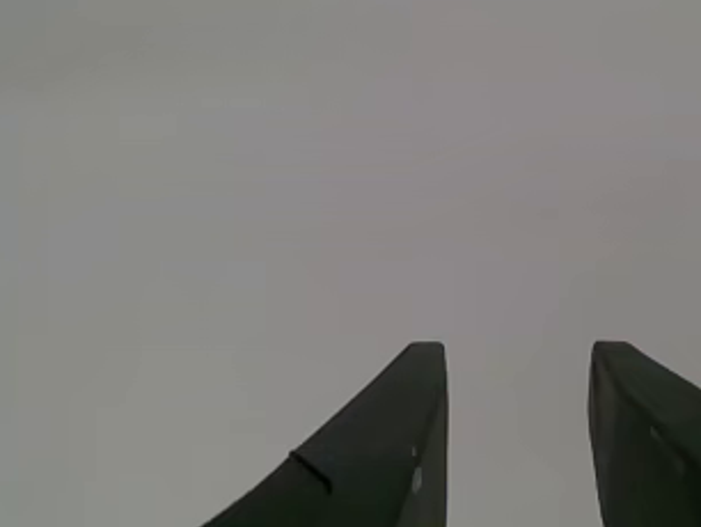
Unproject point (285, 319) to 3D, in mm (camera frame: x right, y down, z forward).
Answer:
(-29, 25, 409)

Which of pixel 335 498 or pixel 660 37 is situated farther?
pixel 660 37

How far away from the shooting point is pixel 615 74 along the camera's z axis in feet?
1.296

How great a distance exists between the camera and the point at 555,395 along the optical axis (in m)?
0.373

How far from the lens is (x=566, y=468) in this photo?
1.198 feet

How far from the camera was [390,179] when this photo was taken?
0.411 metres

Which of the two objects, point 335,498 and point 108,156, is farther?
point 108,156

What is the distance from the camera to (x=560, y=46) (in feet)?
1.326

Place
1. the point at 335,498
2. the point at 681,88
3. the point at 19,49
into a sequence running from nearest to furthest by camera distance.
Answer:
the point at 335,498, the point at 681,88, the point at 19,49

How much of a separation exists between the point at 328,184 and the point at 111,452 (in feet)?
0.509

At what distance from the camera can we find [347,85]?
426 millimetres

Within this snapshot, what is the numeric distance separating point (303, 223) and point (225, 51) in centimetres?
9.9

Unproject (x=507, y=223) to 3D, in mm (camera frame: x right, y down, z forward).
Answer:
(69, -18, 393)

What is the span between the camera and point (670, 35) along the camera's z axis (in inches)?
15.43

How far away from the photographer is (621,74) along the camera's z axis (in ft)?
1.293

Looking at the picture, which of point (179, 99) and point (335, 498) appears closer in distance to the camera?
point (335, 498)

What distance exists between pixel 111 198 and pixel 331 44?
129mm

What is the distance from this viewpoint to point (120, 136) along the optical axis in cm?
44.9

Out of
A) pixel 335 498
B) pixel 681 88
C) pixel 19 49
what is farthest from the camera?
pixel 19 49

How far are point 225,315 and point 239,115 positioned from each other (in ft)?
0.316

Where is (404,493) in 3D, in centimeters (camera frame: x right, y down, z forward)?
(0.4, 1.7, 6.7)

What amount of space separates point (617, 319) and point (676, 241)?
0.138 feet

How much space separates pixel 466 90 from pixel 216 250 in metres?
0.137
